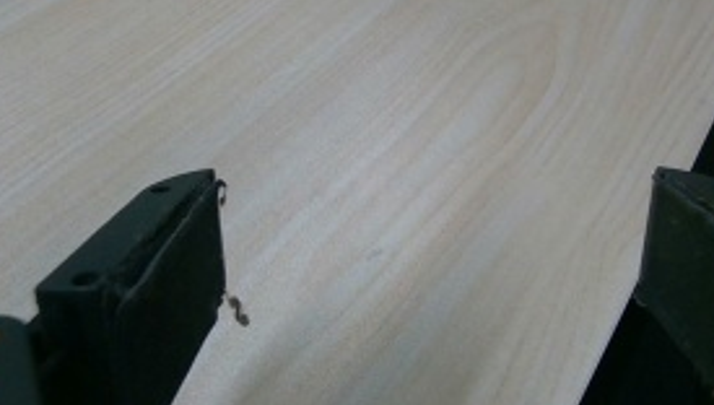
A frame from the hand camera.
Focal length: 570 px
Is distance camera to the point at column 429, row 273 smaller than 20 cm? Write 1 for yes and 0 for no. 1
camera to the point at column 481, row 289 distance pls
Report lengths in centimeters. 14.2
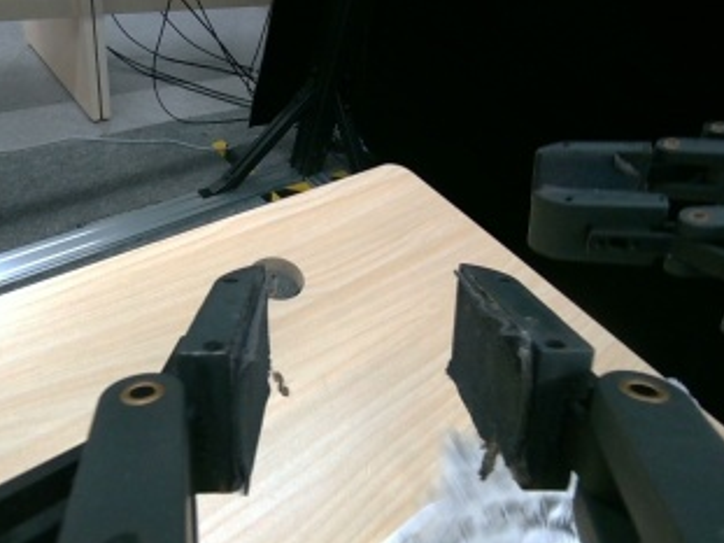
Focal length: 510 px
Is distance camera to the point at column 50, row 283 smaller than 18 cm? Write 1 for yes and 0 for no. 0
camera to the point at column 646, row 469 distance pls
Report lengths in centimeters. 5.6
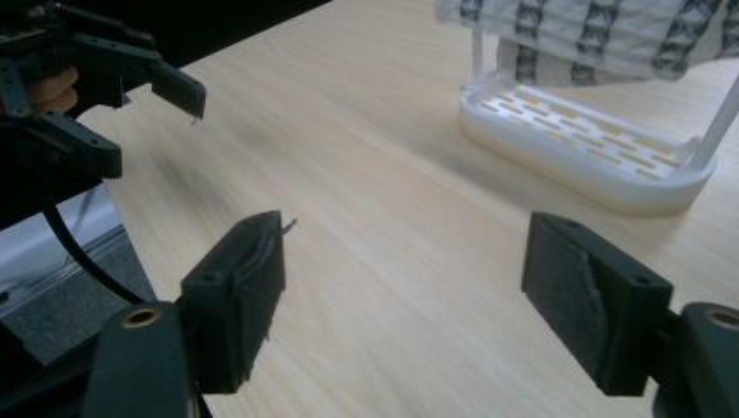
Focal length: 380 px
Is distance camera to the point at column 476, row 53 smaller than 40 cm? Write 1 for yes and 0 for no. 1
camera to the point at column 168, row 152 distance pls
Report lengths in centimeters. 35.8
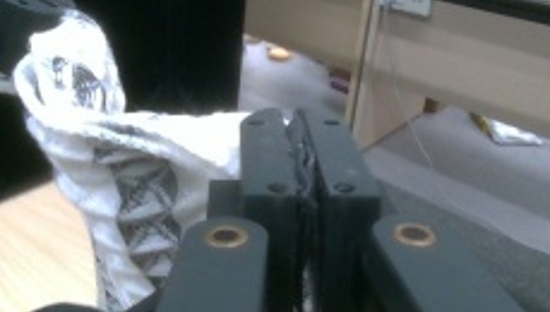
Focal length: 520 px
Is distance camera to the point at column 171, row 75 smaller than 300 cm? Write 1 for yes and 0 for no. 1
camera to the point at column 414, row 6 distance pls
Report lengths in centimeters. 162.8
